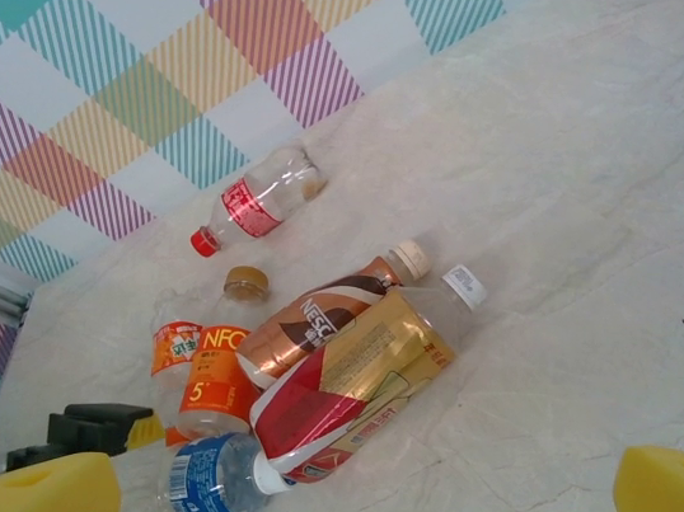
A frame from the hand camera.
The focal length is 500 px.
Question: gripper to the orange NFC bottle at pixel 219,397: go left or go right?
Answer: left

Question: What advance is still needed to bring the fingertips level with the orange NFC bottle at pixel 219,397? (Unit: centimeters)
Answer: 24.2

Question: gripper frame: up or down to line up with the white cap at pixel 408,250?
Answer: down

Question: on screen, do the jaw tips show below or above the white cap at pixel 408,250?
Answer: below

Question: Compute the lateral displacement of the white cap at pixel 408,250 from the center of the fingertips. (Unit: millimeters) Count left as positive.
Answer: -38

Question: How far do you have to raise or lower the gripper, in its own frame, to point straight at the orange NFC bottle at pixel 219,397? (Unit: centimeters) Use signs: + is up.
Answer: -17.5

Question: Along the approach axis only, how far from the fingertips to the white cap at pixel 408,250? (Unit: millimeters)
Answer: 293

